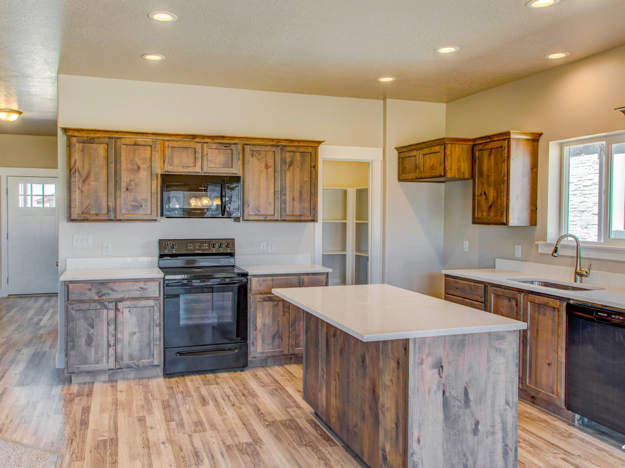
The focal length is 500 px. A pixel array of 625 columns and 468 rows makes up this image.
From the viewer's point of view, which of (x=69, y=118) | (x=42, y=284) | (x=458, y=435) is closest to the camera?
(x=458, y=435)

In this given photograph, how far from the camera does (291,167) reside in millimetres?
4672

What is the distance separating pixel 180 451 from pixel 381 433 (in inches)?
46.7

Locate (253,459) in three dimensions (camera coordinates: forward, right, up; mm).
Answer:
(2728, -325, -1241)

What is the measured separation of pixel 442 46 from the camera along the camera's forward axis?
11.7 feet

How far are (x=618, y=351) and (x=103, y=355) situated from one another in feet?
11.8

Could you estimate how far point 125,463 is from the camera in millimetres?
2642

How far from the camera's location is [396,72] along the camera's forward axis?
4.20 metres

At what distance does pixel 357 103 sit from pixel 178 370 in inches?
125

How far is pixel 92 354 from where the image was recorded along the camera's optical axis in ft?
12.8

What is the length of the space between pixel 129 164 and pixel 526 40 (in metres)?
3.20

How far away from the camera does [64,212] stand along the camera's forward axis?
433 cm

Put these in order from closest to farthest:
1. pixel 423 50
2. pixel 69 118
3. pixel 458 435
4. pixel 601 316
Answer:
pixel 458 435, pixel 601 316, pixel 423 50, pixel 69 118

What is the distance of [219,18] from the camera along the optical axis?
3019 mm

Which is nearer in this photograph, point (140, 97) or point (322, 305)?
point (322, 305)

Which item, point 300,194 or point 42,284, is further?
point 42,284

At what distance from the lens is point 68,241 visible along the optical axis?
14.2 feet

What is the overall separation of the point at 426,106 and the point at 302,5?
2822 millimetres

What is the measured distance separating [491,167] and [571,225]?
785mm

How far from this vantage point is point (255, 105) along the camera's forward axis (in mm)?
4852

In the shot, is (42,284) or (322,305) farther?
(42,284)

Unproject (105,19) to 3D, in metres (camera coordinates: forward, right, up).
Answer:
(3.01, -1.26, 1.31)

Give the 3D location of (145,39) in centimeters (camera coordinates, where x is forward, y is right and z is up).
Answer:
(337, -114, 133)
